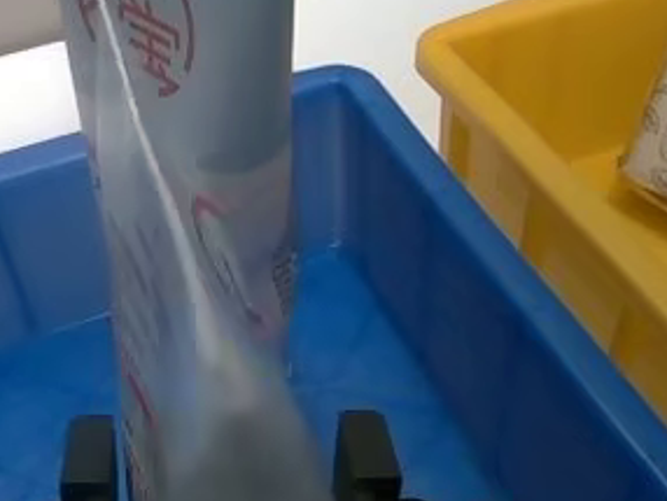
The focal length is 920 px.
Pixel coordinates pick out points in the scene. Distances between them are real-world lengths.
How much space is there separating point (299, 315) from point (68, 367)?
83 mm

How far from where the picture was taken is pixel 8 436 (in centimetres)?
28.8

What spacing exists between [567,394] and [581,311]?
2.19 inches

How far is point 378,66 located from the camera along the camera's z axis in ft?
1.488

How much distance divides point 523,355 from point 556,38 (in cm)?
14.4

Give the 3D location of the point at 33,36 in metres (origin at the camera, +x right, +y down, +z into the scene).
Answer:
(-0.144, -0.103, 0.435)

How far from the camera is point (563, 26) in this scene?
1.095ft

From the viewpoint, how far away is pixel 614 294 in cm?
24.7

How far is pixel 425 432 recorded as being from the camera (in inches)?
11.19

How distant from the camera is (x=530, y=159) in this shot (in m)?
0.271

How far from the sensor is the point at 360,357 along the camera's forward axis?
305 mm

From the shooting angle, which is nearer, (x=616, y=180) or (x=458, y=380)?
(x=458, y=380)

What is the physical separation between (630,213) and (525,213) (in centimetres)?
8.7

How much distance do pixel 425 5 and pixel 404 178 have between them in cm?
23.9

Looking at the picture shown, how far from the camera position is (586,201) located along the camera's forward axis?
25.6 centimetres

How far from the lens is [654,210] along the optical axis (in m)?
0.353

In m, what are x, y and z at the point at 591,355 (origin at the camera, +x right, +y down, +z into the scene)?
(0.057, 0.024, 0.217)

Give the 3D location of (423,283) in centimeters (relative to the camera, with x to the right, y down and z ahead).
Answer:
(2.6, 1.0, 28.2)
